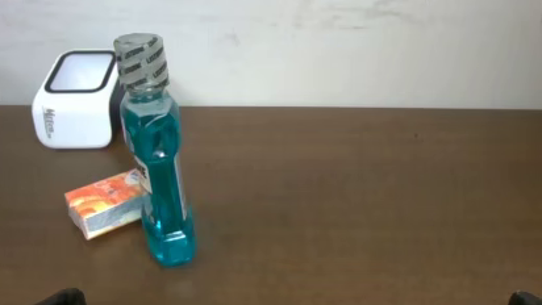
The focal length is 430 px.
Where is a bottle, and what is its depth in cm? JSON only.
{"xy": [149, 109], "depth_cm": 27.9}
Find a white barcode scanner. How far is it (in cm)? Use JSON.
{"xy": [79, 93], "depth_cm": 49.7}
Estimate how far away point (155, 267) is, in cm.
34.2
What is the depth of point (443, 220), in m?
0.40
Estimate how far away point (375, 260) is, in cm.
34.8
